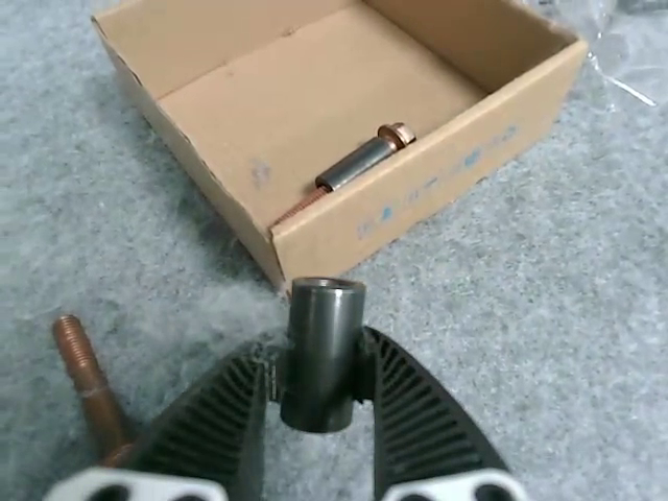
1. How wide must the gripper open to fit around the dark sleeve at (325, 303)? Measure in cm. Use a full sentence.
The dark sleeve at (325, 303) has a width of 1.7 centimeters.
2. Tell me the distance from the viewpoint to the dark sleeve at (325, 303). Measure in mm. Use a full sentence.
The dark sleeve at (325, 303) is at a depth of 119 millimeters.
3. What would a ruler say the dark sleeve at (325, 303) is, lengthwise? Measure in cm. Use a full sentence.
Measured along its longest side, the dark sleeve at (325, 303) is about 3.9 centimeters.
